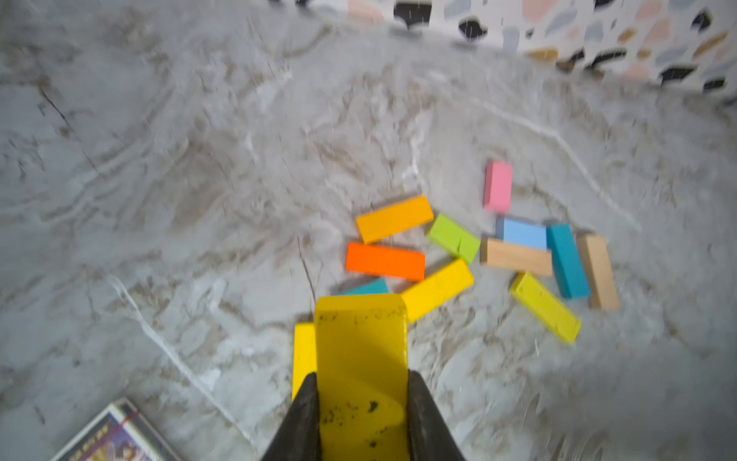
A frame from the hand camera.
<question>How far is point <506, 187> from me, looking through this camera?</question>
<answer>approx. 34.3 cm</answer>
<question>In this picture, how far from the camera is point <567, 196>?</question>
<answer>approx. 37.7 cm</answer>
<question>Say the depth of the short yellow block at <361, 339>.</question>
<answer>approx. 8.2 cm</answer>
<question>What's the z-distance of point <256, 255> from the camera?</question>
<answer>approx. 28.1 cm</answer>
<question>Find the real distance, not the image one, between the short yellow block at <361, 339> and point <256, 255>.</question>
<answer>approx. 23.1 cm</answer>
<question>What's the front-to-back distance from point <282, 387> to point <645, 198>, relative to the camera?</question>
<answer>approx. 14.5 cm</answer>
